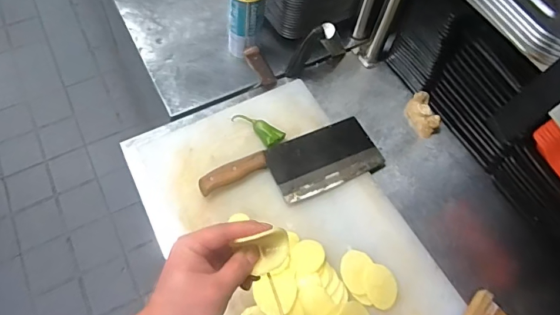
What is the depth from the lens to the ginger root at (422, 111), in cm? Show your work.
Edge pixels: (412, 96), (433, 135)
Actual span parallel to the image plane ~ 8.2 cm
Span in pixels = sqrt((433 - 412)**2 + (135 - 96)**2) = 44 px
Focal length ~ 430 px
Distance = focal length * actual span / span in pixels = 430 * 8.2 / 44 = 80.1 cm
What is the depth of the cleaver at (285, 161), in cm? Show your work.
Edge pixels: (204, 196), (366, 132)
Actual span parallel to the image plane ~ 28.7 cm
Span in pixels = sqrt((366 - 204)**2 + (196 - 132)**2) = 174 px
Distance = focal length * actual span / span in pixels = 430 * 28.7 / 174 = 70.9 cm
